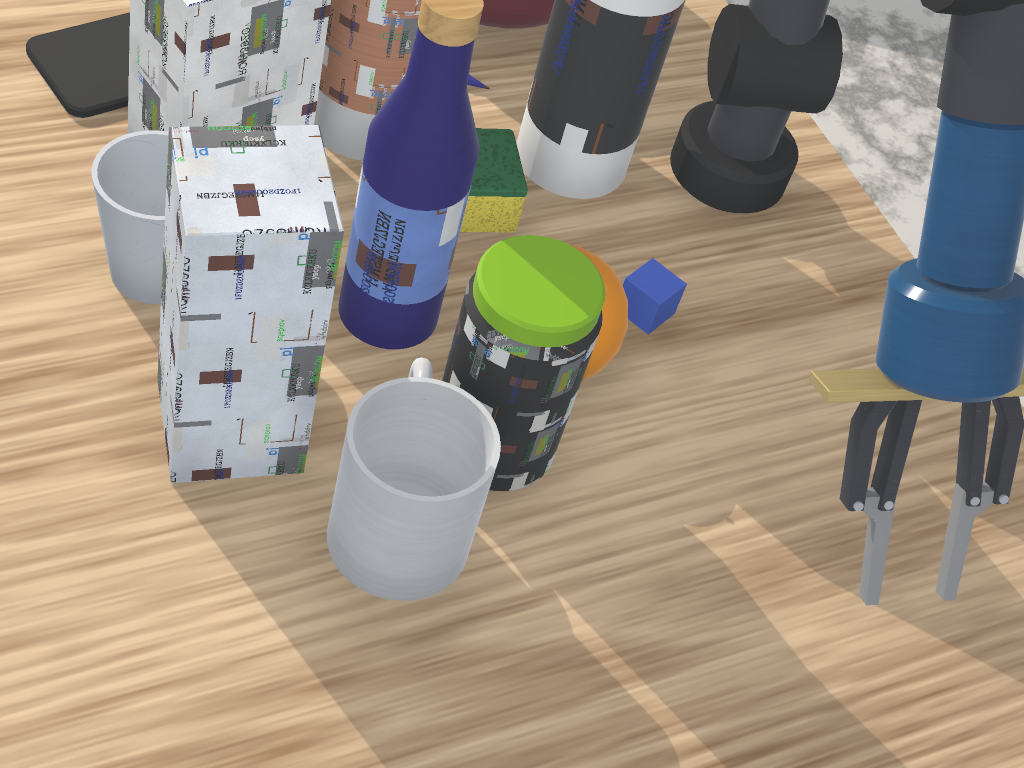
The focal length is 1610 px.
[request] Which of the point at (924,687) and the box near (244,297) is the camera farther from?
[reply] The point at (924,687).
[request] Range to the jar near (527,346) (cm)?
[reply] 80.0 cm.
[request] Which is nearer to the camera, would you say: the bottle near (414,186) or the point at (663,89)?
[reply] The bottle near (414,186).
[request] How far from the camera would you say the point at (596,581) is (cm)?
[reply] 86.9 cm.
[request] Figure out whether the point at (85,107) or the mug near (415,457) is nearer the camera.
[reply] The mug near (415,457).
